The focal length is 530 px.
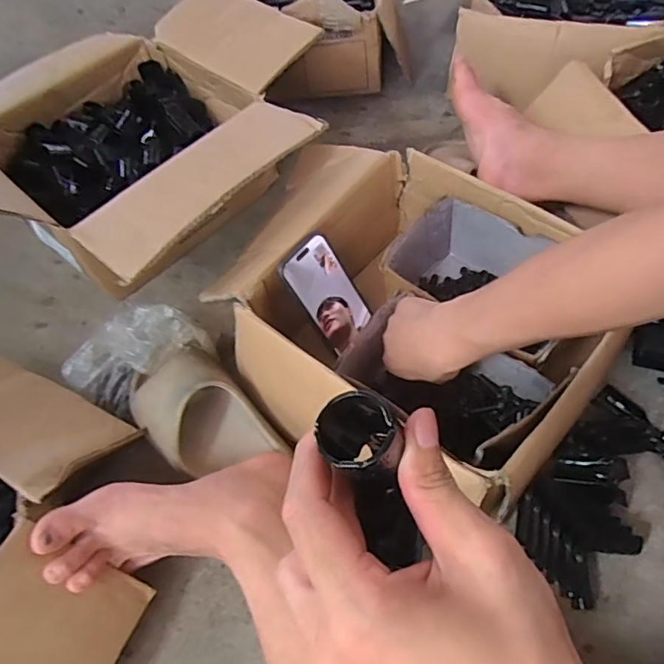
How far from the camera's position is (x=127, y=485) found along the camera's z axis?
477 mm

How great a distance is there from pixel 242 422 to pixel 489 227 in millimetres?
361

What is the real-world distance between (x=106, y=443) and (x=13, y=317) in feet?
1.06

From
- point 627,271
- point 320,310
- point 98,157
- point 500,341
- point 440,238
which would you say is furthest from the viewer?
point 98,157

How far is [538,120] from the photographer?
723mm

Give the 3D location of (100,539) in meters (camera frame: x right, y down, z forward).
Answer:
(-0.202, 0.182, 0.466)

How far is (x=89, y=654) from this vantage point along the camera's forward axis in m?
0.45

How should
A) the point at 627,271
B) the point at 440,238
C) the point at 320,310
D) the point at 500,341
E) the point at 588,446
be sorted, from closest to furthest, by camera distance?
the point at 627,271
the point at 500,341
the point at 588,446
the point at 320,310
the point at 440,238

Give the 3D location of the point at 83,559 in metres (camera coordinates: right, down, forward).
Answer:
(-0.210, 0.193, 0.451)

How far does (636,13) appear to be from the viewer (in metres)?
0.79

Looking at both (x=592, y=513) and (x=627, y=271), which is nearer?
(x=627, y=271)

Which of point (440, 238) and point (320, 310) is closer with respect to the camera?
point (320, 310)

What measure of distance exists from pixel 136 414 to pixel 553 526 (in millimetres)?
448

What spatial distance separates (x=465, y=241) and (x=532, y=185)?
4.13 inches

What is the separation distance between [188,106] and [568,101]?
0.56 m

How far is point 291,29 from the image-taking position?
0.77 metres

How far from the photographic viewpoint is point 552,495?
19.66 inches

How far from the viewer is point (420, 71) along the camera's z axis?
954 mm

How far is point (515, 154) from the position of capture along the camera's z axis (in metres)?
0.66

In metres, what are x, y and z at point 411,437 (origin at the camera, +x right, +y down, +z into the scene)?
(0.032, 0.042, 0.206)

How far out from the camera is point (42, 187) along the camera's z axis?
30.82 inches

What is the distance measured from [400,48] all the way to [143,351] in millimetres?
691
